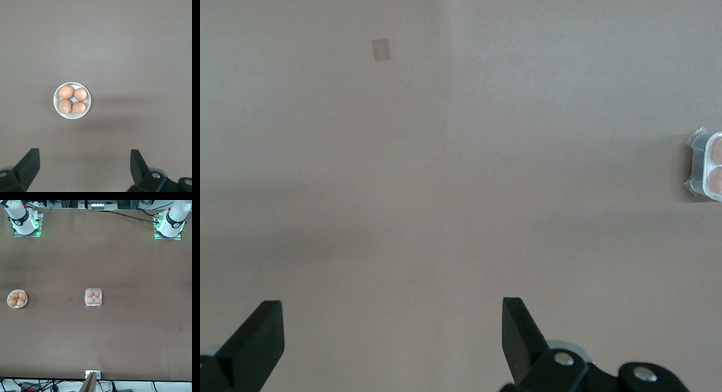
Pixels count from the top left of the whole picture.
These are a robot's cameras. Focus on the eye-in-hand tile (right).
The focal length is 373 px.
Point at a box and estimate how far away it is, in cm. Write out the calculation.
Pixel: (708, 164)
Edges: (703, 128), (703, 197)
Size in pixels = 197 - 128 = 69 px
Real size: about 10.6 cm
Distance from the camera = focal length * real size / size in pixels = 373 * 10.6 / 69 = 57.3 cm
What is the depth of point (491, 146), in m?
0.554
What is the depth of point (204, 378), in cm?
9.9
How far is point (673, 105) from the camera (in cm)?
55.8
